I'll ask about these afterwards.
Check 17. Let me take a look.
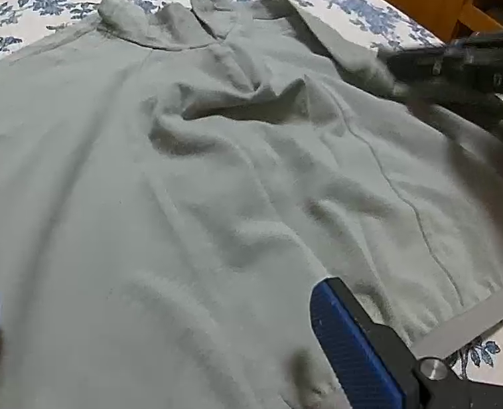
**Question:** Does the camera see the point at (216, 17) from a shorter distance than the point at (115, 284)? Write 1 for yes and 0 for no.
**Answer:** 0

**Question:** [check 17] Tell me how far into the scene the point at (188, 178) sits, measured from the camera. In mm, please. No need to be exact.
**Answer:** 170 mm

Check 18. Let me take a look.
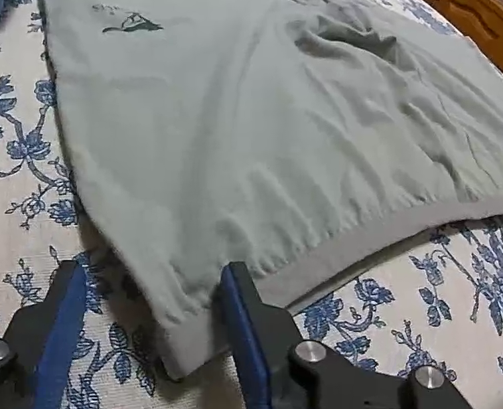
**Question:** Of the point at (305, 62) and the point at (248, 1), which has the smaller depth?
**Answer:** The point at (305, 62)

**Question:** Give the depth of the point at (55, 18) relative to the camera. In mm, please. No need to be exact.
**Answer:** 193 mm

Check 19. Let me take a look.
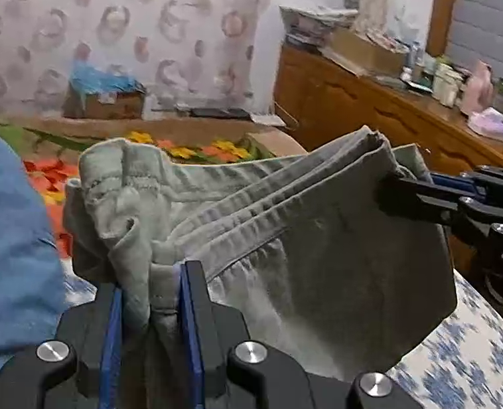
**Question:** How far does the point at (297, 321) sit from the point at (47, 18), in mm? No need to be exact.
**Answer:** 1896 mm

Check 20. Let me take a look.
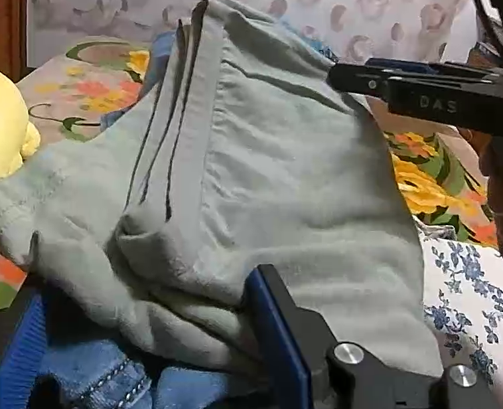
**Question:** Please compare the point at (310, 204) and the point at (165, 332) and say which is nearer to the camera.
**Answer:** The point at (165, 332)

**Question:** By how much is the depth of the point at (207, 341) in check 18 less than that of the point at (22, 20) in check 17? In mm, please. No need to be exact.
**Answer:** 143 mm

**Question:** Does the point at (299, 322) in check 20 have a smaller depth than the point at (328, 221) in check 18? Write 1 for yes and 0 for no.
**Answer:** 1

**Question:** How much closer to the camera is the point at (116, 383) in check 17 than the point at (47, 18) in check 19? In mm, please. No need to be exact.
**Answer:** 1448 mm

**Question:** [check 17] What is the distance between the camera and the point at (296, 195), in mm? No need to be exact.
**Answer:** 175 mm

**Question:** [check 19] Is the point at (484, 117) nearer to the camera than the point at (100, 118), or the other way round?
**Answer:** The point at (484, 117)

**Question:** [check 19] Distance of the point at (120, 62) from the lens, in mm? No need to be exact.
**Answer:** 1836 mm

